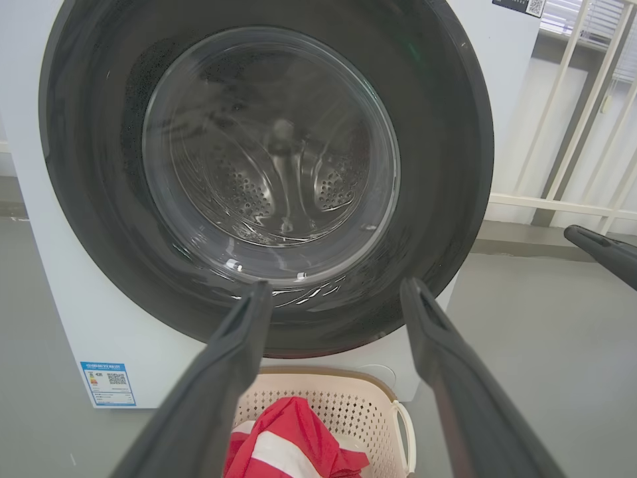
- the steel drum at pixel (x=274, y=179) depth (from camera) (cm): 47.1
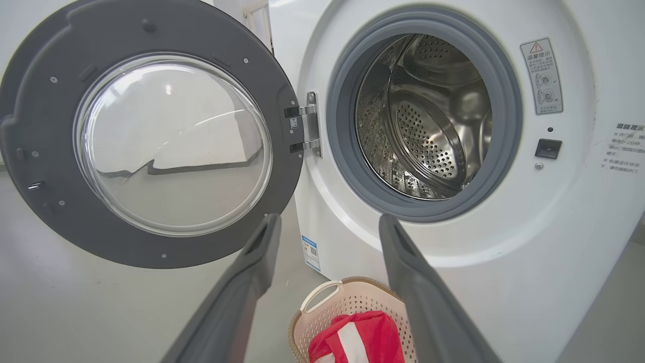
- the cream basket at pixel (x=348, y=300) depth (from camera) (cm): 55.7
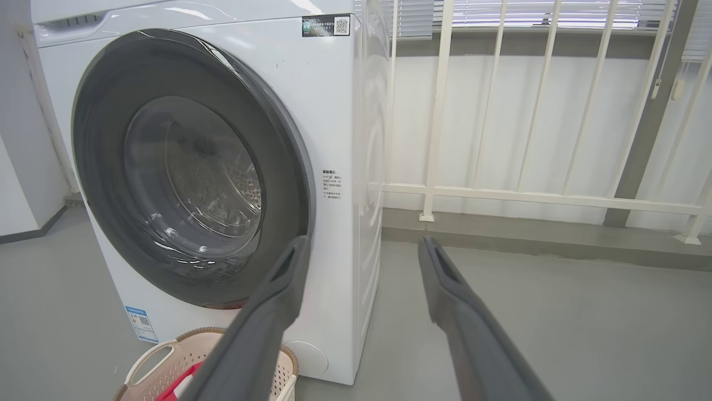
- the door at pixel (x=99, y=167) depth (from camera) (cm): 50.9
